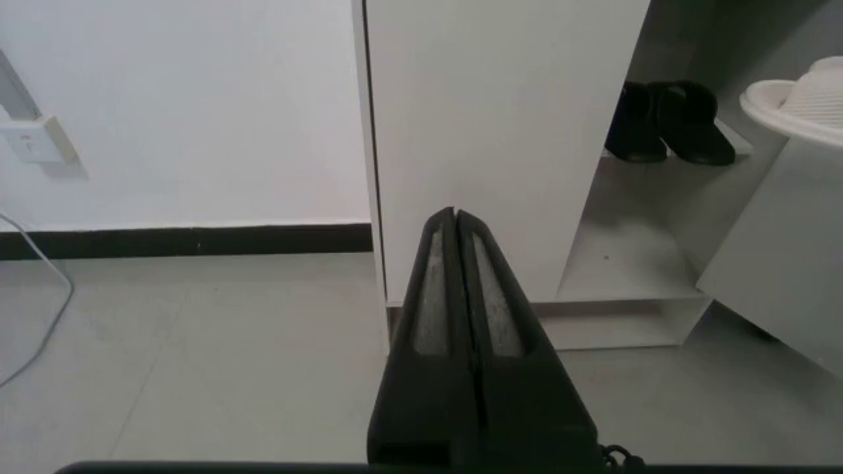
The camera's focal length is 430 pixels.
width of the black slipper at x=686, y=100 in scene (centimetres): 7.3
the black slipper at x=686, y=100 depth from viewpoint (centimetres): 54.5
